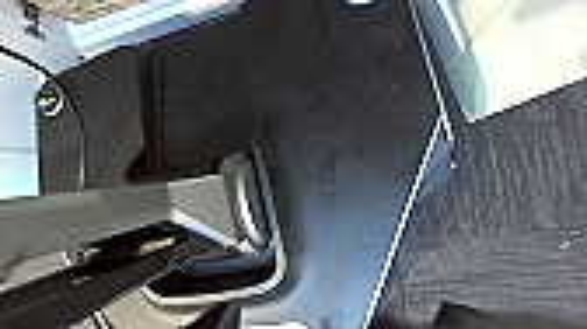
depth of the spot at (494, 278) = 24 inches.
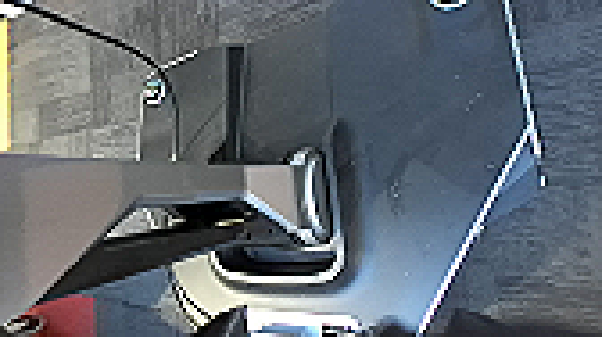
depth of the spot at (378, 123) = 16 inches.
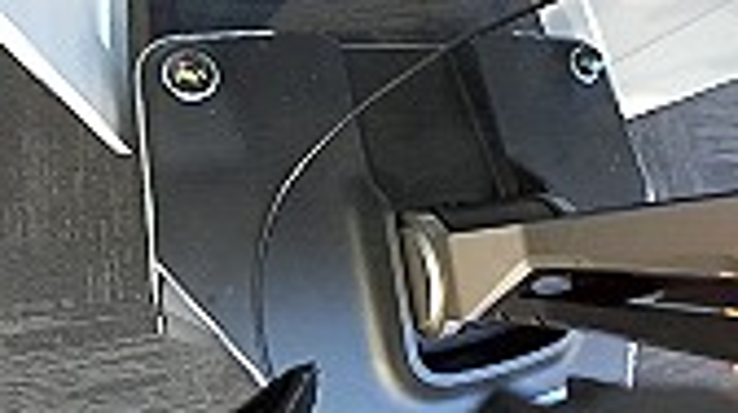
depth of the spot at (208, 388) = 25 inches.
